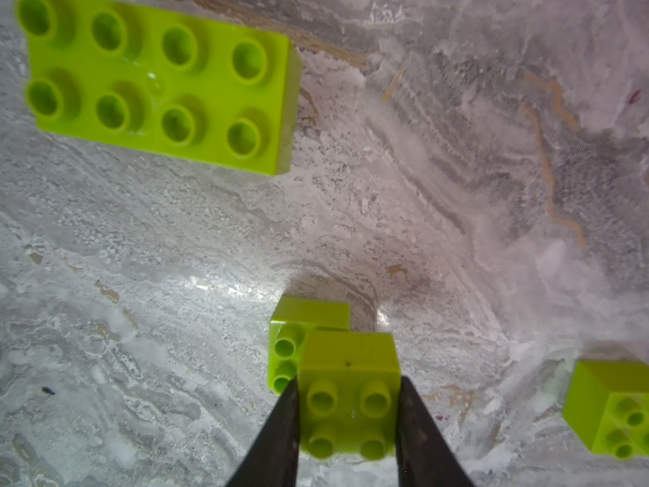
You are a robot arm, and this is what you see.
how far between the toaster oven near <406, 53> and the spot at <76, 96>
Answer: This photo doesn't show any toaster oven.
What's the 3D distance the spot at <406, 125> to the spot at <471, 105>?
Answer: Taking depth into account, the spot at <406, 125> and the spot at <471, 105> are 2.5 cm apart.
How far does the camera sit from the loose square brick near <625, 410>?
Answer: The z-distance from the camera to the loose square brick near <625, 410> is 10.4 cm.
What's the depth of the spot at <460, 317> in this frame?
Answer: From the viewpoint of this photo, the spot at <460, 317> is 12.3 cm away.
